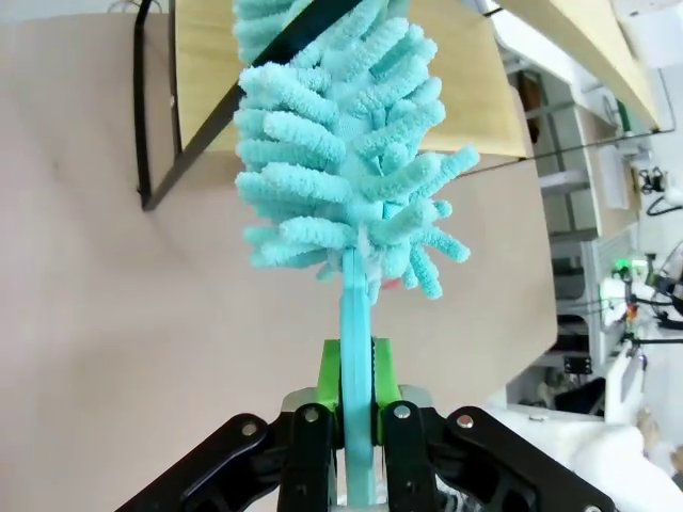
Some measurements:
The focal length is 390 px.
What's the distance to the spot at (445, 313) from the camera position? 56.3 cm.
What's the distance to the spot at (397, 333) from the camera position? 50.3 cm.
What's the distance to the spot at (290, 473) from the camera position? 8.3 cm.
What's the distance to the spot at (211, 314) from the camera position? 36.0 cm.
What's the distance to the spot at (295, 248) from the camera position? 11.4 cm.
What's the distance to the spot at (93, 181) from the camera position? 29.6 cm.
